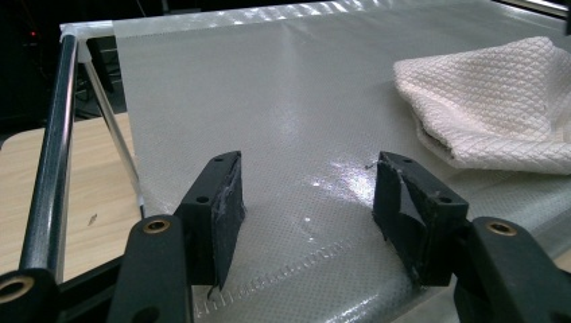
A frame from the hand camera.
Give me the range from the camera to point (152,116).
about 16.1 cm
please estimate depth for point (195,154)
about 13.4 cm
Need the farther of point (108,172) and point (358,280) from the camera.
point (108,172)
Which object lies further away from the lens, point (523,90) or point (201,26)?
point (201,26)
